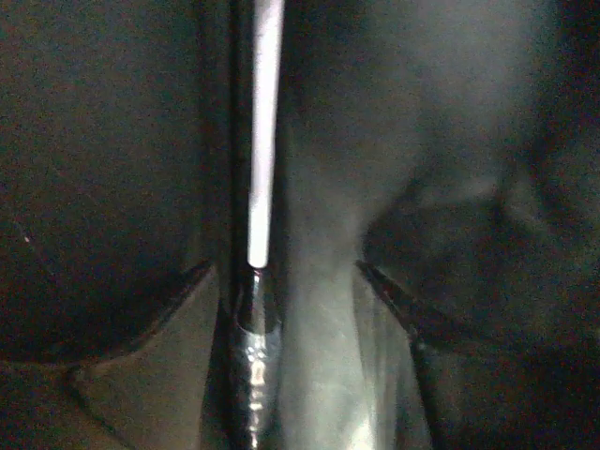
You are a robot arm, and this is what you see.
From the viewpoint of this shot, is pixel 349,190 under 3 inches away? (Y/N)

N

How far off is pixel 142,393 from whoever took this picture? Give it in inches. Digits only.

2.8

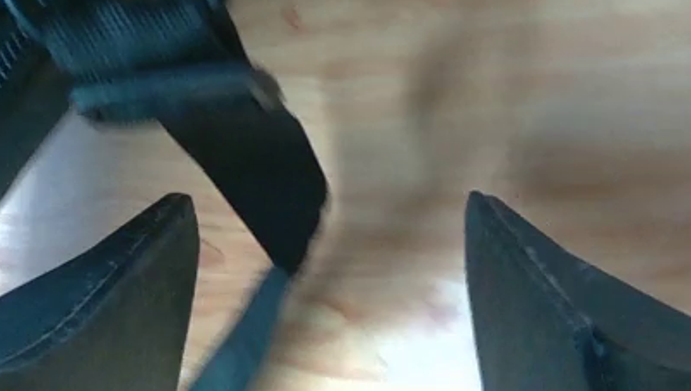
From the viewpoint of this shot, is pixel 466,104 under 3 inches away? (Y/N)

N

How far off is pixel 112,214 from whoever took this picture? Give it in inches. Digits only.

10.7

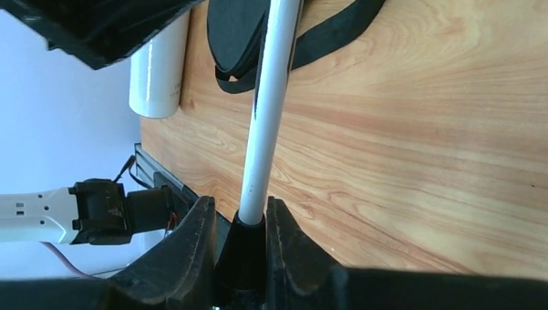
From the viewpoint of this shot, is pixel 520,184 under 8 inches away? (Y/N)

Y

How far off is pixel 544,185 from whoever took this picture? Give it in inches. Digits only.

5.7

